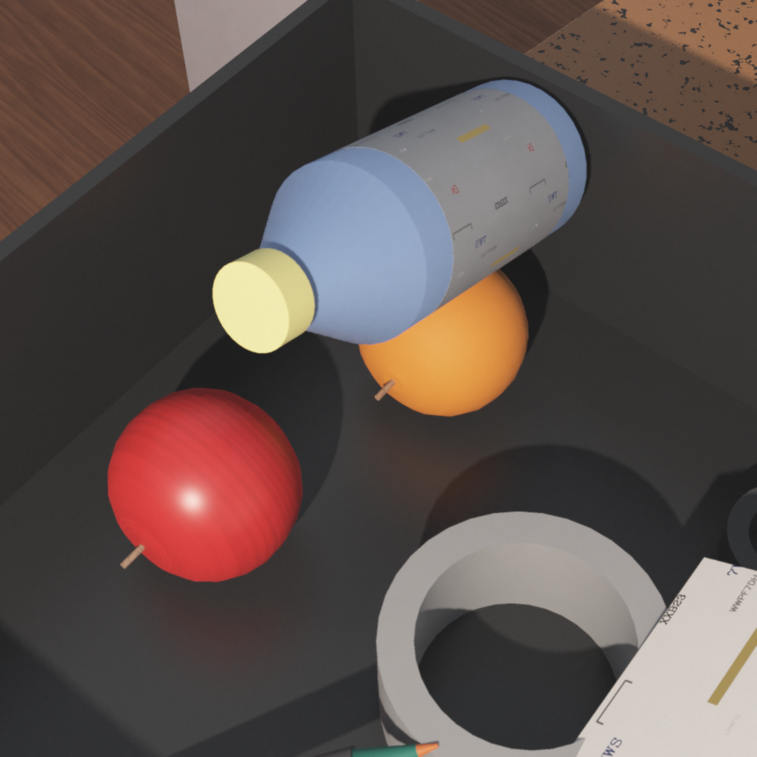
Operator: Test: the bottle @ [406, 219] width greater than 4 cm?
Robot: Yes
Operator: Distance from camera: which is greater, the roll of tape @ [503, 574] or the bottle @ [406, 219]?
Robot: The roll of tape
